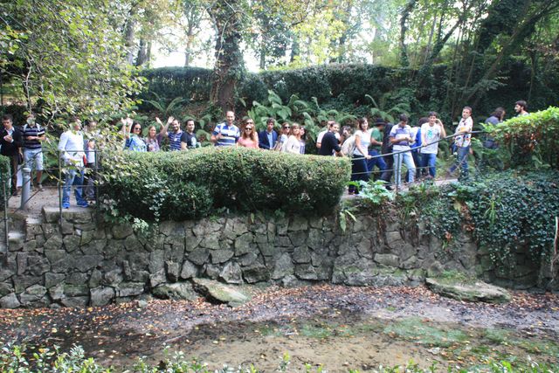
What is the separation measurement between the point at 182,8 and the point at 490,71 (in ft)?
35.7

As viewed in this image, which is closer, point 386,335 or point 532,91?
point 386,335

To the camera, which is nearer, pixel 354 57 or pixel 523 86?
pixel 523 86

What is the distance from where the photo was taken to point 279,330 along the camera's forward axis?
6.86 metres

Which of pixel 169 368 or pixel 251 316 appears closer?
pixel 169 368

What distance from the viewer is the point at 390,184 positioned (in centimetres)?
957

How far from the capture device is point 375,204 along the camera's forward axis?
909cm

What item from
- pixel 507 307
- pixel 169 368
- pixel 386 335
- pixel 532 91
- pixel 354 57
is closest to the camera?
pixel 169 368

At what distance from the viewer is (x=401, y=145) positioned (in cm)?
1005

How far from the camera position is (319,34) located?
69.5 ft

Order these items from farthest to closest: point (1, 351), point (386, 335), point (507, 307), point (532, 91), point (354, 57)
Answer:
1. point (354, 57)
2. point (532, 91)
3. point (507, 307)
4. point (386, 335)
5. point (1, 351)

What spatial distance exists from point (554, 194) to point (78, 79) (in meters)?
8.59

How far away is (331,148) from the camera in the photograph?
9789 millimetres

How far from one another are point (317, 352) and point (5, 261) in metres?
5.17

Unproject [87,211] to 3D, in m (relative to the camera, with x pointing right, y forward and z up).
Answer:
(-3.26, 7.93, -0.43)

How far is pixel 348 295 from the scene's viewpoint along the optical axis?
8.38m

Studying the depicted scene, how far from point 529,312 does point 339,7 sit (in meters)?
14.1

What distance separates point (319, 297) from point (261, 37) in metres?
10.3

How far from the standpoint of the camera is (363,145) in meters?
9.88

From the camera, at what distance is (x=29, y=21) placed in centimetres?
604

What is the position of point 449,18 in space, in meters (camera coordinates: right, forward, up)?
(5.86, 16.08, 5.78)

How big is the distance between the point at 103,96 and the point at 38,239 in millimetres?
2871

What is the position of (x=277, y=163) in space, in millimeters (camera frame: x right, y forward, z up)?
(-39, 8273, 403)
